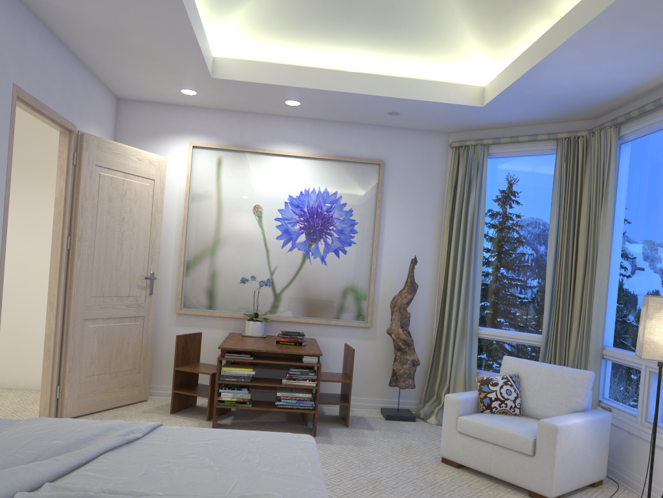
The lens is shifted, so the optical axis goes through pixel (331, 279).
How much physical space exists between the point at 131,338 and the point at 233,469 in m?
2.93

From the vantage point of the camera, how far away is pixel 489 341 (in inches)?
189

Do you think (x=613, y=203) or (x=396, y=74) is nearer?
(x=613, y=203)

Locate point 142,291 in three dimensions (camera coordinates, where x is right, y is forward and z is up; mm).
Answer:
(-1519, 4615, -93)

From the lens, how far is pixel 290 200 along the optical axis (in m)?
4.97

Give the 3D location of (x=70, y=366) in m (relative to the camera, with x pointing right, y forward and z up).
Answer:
(-1.84, 4.03, -0.61)

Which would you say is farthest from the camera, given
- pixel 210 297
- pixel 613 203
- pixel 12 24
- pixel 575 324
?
pixel 210 297

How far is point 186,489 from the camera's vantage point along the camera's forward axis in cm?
169

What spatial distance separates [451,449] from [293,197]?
247 cm

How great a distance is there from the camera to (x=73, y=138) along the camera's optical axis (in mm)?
3931

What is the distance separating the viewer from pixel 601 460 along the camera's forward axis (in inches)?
139

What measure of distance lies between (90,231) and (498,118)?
10.5 ft

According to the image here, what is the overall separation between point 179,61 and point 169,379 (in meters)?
2.58

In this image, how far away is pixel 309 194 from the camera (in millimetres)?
4984

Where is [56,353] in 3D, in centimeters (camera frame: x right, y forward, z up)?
(-190, 396, -51)

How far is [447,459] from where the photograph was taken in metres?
3.75

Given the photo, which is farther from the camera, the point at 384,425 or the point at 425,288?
the point at 425,288

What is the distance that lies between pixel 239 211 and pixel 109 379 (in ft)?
5.61

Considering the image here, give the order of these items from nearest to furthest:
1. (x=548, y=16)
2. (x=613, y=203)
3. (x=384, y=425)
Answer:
(x=548, y=16) → (x=613, y=203) → (x=384, y=425)

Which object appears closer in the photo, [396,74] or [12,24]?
[12,24]

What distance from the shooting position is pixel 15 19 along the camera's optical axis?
3.01 m

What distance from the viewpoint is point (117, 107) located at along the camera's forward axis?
15.9 feet

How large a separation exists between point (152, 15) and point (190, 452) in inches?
93.0
